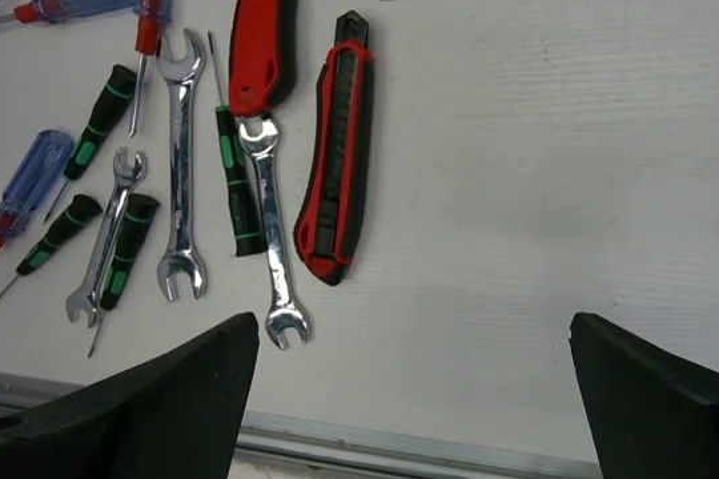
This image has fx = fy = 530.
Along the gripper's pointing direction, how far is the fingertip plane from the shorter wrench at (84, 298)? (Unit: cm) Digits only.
15.5
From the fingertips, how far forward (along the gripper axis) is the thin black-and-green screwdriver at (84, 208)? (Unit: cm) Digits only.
19.0
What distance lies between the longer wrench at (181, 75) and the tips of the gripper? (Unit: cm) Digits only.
28.4
